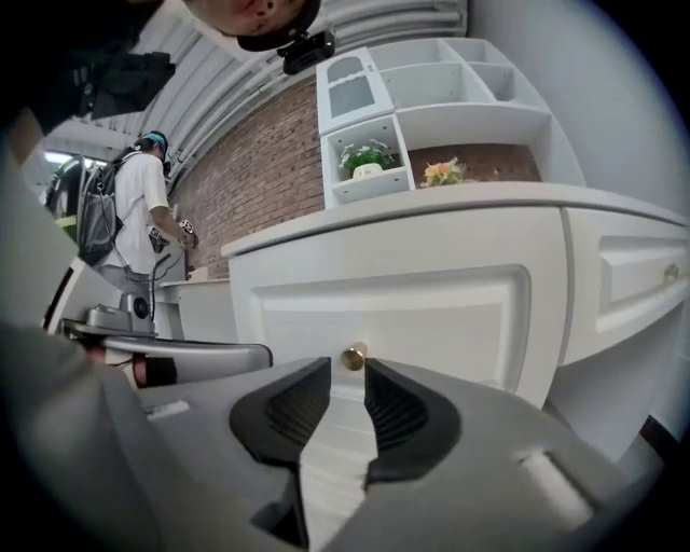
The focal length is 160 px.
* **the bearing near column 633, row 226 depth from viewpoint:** Not in frame
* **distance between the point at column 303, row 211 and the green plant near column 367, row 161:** 20.6 inches
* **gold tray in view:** No
